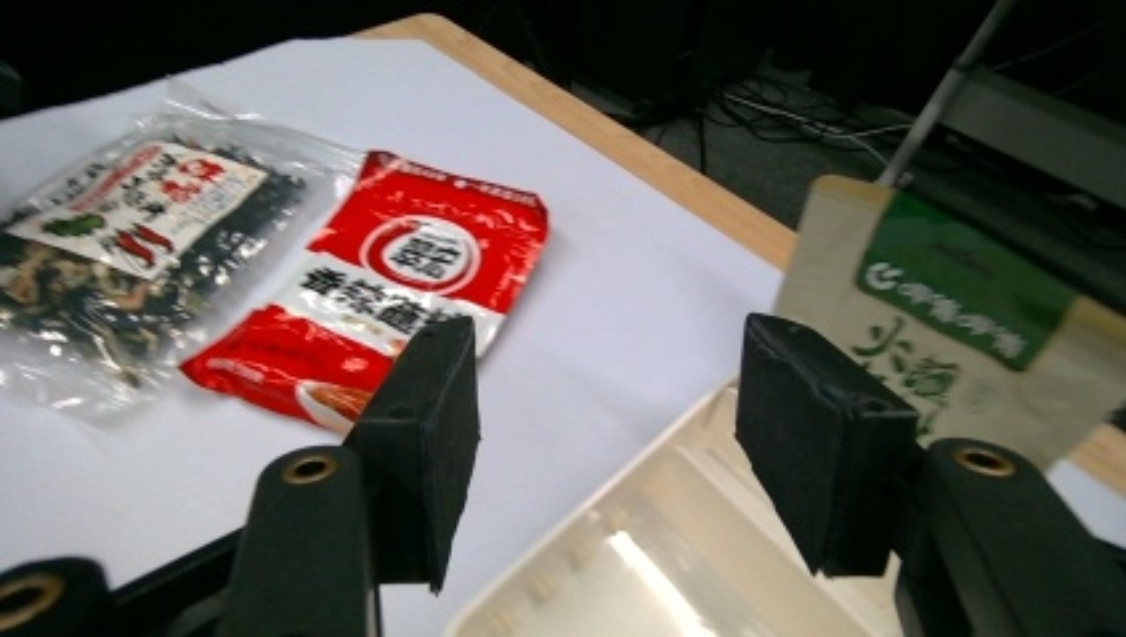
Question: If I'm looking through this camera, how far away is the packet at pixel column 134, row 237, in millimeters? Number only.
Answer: 366

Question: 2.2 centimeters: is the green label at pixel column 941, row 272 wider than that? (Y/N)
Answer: Y

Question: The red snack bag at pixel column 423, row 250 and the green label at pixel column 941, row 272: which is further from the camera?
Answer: red snack bag

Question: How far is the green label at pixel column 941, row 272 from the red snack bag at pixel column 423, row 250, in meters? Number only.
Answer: 0.308

